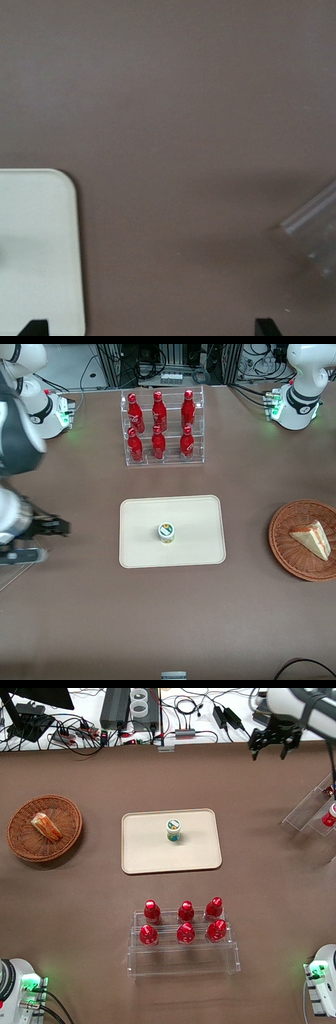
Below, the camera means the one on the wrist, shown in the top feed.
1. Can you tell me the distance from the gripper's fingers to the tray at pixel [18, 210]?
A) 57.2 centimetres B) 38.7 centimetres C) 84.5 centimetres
B
